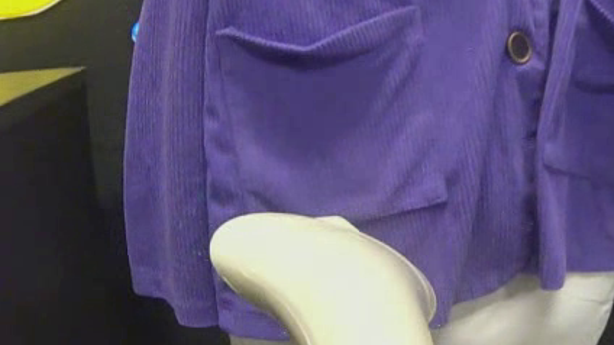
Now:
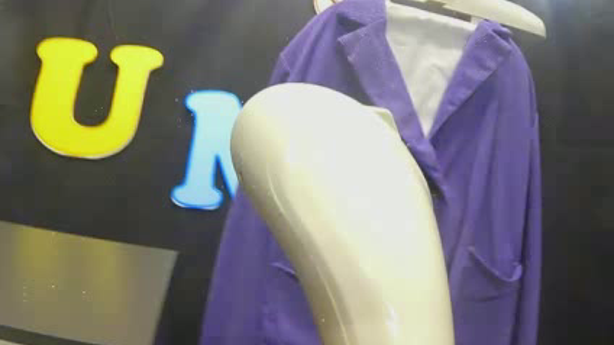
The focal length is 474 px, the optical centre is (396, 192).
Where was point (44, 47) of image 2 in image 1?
out of view
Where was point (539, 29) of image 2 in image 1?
out of view
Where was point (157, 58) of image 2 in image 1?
out of view
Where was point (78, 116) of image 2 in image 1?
out of view
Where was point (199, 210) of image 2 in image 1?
hidden
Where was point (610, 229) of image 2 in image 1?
out of view
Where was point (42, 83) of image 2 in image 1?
out of view
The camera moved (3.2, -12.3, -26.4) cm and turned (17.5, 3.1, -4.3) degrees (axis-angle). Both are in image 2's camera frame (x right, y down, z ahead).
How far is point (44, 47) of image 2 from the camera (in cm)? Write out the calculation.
Same point in image 1: out of view, so can't triangulate
Estimated depth ≈ 85.5 cm
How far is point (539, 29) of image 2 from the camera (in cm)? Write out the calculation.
Same point in image 1: out of view, so can't triangulate
Estimated depth ≈ 69.8 cm
